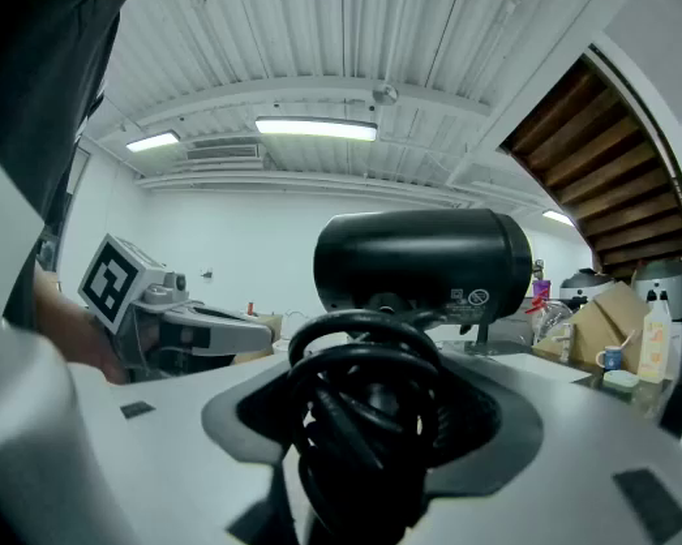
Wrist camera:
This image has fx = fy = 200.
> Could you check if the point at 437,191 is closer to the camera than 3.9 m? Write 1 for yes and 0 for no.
1
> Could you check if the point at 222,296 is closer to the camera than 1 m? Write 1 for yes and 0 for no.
0
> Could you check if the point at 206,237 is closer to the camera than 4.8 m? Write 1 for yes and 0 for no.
1
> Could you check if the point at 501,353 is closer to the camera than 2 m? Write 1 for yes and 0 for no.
1
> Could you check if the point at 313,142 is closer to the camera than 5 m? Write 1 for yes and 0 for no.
1
